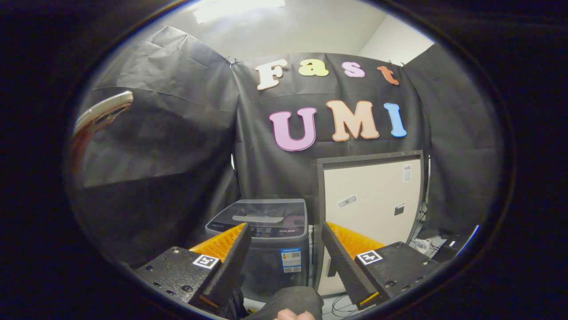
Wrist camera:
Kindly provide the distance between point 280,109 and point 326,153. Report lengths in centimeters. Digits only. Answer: 33.0
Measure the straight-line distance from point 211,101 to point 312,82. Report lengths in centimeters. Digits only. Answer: 50.8
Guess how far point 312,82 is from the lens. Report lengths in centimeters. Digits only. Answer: 63.2
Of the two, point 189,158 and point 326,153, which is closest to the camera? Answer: point 189,158
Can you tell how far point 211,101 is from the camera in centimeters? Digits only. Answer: 51.7
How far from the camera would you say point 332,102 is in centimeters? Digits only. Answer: 61.9
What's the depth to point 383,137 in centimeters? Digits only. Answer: 58.8
